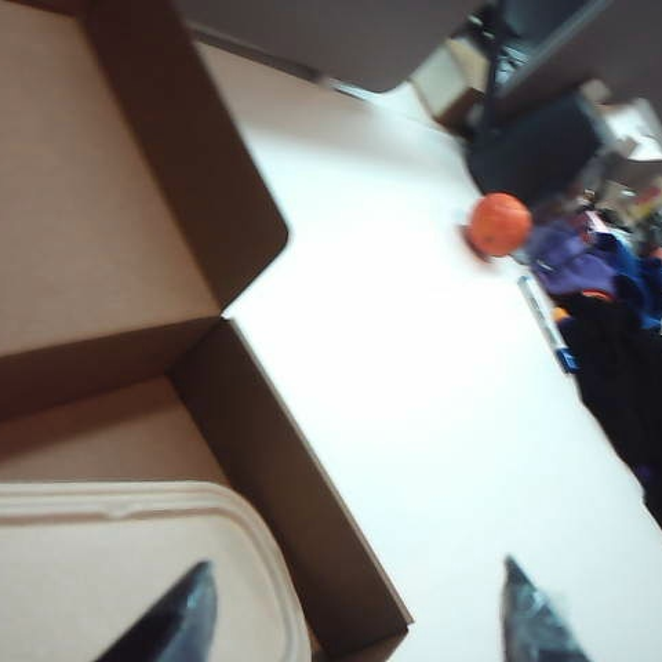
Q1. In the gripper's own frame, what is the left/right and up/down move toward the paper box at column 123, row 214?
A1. Go 14 cm to the left and 2 cm down.

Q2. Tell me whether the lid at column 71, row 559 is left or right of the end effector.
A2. I'd say left.

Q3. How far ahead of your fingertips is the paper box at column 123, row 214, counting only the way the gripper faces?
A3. That'd be 24 cm.

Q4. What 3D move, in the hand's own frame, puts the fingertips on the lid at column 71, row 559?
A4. The TCP reaches the lid at column 71, row 559 after a tool-frame translation of 12 cm to the left, 11 cm down and 10 cm forward.

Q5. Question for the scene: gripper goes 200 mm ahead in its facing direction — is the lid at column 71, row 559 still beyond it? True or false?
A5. False

